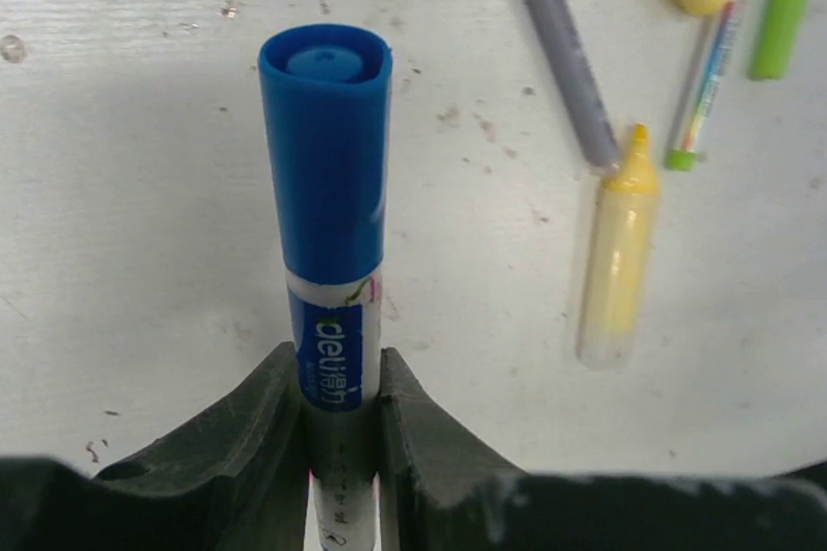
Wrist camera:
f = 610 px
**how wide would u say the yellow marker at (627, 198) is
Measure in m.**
approx. 0.024 metres

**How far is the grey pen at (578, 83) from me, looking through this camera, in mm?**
approx. 219 millimetres

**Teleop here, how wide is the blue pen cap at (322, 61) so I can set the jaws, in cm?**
approx. 1.3 centimetres

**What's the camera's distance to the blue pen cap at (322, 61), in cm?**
approx. 6.9 centimetres

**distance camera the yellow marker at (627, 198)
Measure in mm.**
approx. 239 millimetres

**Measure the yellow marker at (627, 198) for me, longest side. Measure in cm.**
approx. 10.4 centimetres

